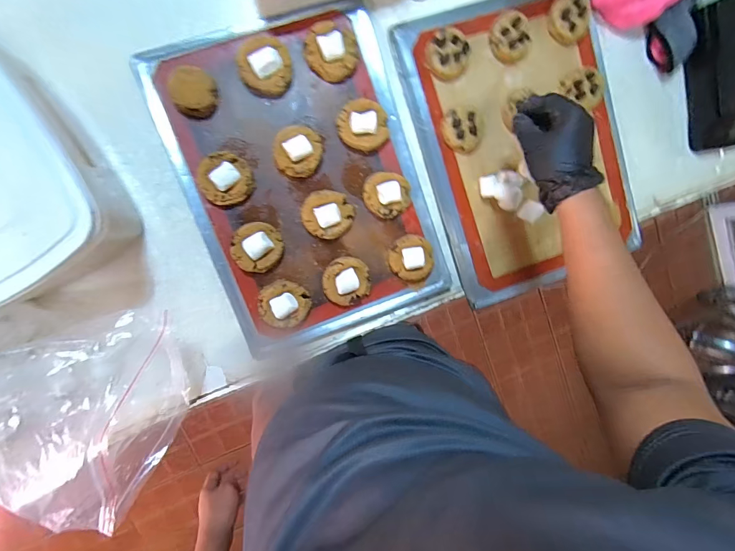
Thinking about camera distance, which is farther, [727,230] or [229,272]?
[727,230]

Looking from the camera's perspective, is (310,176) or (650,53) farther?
(650,53)

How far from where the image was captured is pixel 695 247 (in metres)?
1.64

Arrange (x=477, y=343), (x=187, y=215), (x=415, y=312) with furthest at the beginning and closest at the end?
1. (x=477, y=343)
2. (x=415, y=312)
3. (x=187, y=215)

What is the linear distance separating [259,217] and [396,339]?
0.27 meters

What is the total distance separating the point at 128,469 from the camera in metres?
0.43

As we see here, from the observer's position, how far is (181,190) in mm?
519

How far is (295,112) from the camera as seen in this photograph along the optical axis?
52.9cm

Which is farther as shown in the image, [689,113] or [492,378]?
[492,378]

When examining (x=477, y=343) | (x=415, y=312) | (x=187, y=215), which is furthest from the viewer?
(x=477, y=343)

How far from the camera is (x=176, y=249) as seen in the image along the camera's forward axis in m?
0.52

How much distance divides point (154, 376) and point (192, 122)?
1.211 feet

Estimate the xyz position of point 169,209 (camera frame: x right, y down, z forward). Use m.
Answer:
(-0.286, -0.095, 0.520)

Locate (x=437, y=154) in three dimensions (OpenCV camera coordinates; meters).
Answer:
(0.110, -0.189, 0.562)

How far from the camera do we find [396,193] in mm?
532

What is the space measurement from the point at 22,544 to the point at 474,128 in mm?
2147

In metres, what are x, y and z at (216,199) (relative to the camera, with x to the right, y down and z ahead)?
(-0.214, -0.107, 0.508)

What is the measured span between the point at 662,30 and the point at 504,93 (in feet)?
0.96

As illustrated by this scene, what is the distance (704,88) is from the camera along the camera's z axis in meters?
0.59

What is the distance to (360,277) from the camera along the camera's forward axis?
1.765 ft

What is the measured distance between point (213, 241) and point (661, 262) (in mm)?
1904

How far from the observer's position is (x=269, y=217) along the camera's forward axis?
0.54m

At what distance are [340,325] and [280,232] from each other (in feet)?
0.56
